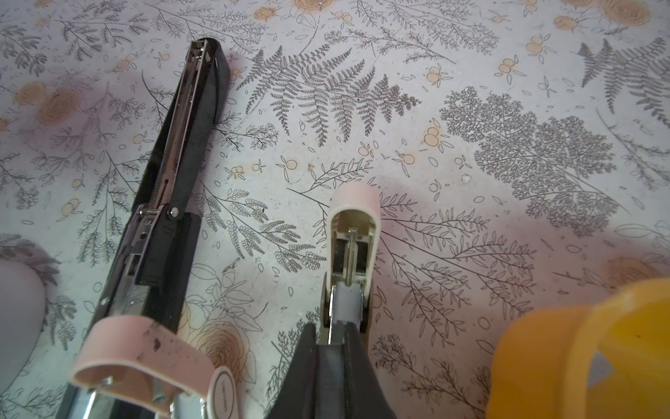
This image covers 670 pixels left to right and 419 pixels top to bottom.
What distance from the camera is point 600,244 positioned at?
0.147 m

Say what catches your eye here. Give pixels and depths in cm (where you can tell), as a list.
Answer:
- small pink stapler (145,348): 8.6 cm
- spring rod (350,250)
- staples (347,304)

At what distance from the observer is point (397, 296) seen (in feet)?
0.471

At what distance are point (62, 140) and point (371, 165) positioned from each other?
0.265 m

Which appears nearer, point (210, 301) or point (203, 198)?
point (210, 301)

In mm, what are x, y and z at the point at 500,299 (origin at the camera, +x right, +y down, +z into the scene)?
(101, 54, 139)

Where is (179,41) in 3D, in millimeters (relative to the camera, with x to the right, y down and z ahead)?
(-154, -154, 238)

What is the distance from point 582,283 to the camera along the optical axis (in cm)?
14.0

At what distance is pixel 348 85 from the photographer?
20.4 centimetres

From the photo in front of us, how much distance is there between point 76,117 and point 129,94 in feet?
0.158

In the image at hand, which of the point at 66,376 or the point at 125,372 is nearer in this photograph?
the point at 125,372

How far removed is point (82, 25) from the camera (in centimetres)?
25.8

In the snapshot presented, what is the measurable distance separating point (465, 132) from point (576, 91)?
99 mm

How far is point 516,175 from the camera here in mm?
166

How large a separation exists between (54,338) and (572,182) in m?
0.355

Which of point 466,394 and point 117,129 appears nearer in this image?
point 466,394

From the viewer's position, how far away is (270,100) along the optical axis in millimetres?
203

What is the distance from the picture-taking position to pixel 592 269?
5.59 inches
